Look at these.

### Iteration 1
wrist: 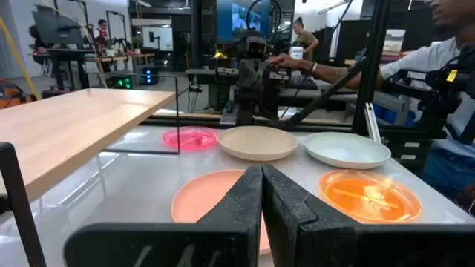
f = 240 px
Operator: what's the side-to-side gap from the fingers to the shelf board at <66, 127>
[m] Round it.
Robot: My estimate is 0.23 metres to the left.

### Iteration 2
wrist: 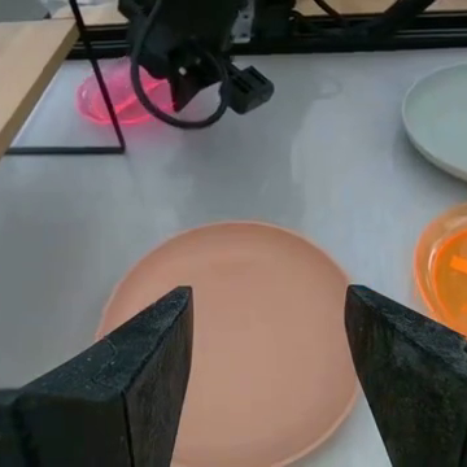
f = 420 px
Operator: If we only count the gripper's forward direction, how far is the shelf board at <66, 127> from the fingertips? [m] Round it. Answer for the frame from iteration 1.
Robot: 0.19 metres.
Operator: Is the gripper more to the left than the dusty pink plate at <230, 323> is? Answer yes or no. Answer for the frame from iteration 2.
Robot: no
